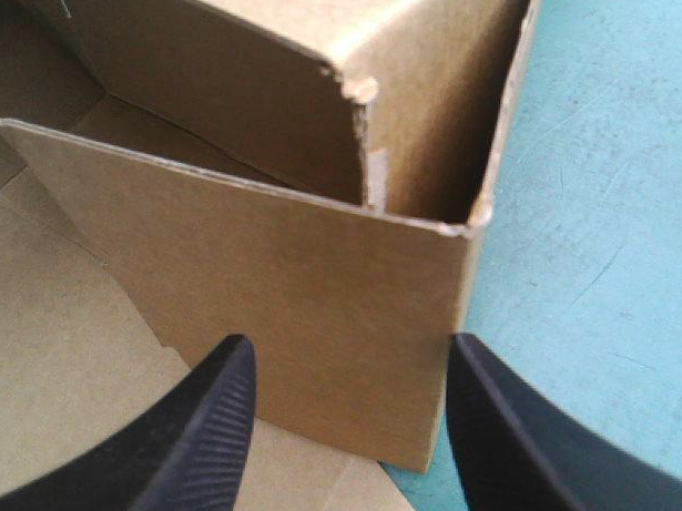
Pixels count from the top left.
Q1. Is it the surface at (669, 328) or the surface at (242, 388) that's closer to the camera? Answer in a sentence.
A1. It looks like the surface at (242, 388) is nearer.

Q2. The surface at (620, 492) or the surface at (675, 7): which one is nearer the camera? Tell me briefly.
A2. The surface at (620, 492).

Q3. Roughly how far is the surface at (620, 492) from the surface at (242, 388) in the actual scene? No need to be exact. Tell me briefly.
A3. 69 millimetres or so.

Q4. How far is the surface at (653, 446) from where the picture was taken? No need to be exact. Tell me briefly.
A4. 245 millimetres, roughly.

